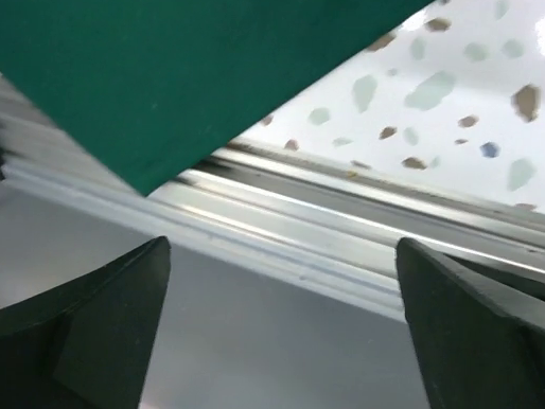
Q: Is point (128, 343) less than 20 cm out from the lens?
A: yes
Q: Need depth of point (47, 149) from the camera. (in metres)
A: It's about 0.390 m away.
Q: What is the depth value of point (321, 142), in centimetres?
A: Maybe 26.3 cm.
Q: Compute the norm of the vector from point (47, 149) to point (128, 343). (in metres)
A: About 0.339 m apart.
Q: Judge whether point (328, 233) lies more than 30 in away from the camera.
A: no
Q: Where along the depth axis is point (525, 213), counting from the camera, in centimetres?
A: Somewhere near 23.4 cm.
